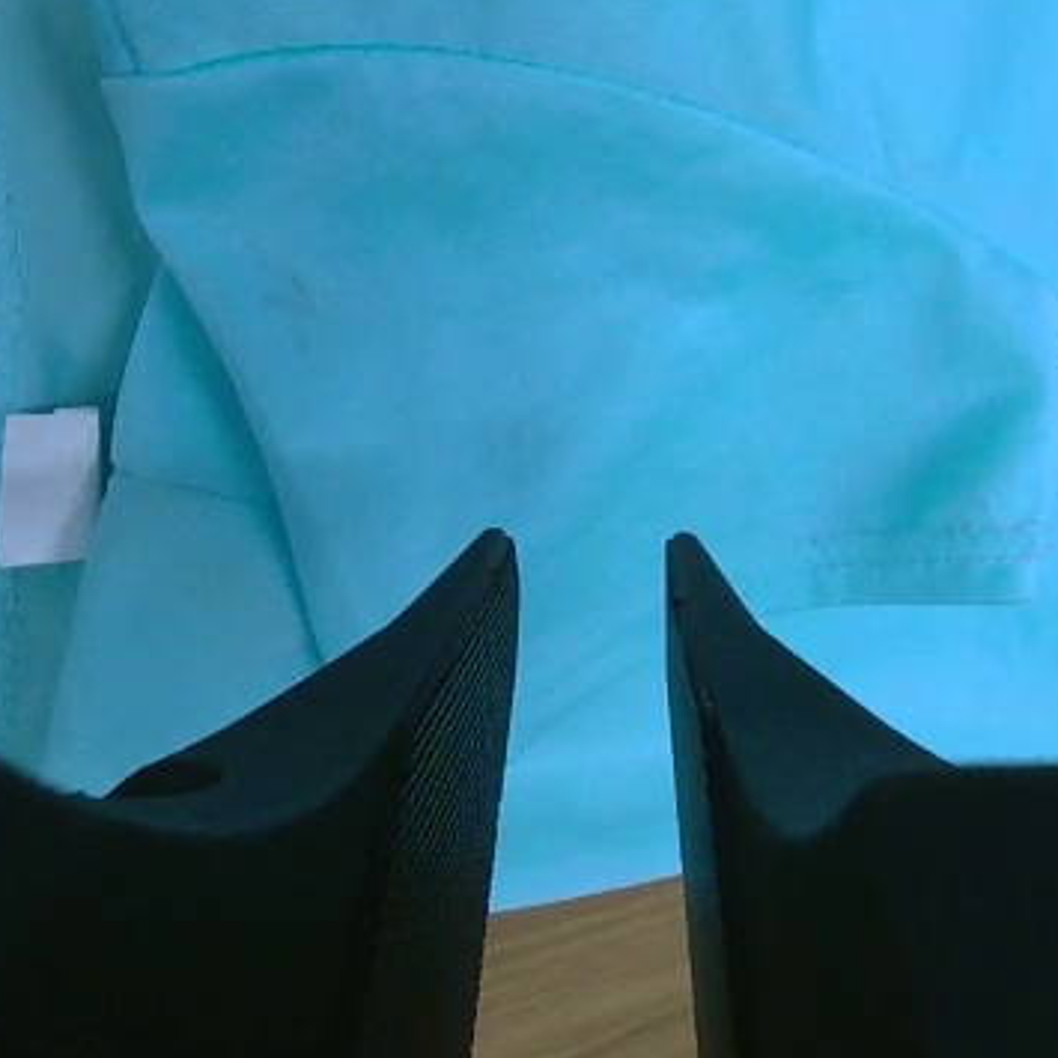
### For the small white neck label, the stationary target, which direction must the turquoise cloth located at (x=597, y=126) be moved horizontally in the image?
left

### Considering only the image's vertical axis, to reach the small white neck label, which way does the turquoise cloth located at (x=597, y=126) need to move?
down

